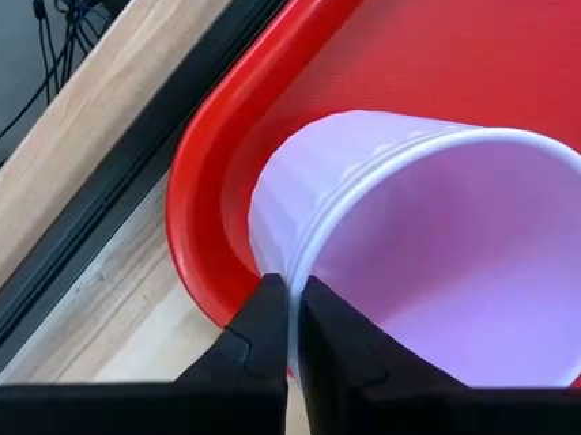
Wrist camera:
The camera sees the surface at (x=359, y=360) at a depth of 6.5 centimeters.
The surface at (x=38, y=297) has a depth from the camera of 16.4 centimeters.
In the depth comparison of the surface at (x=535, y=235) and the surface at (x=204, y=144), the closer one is the surface at (x=535, y=235).
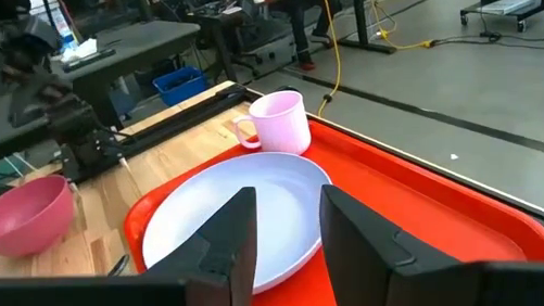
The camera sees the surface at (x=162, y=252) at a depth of 43.9 centimeters.
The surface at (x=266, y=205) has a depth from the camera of 48.9 centimeters.
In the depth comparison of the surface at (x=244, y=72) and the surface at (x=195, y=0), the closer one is the surface at (x=195, y=0).
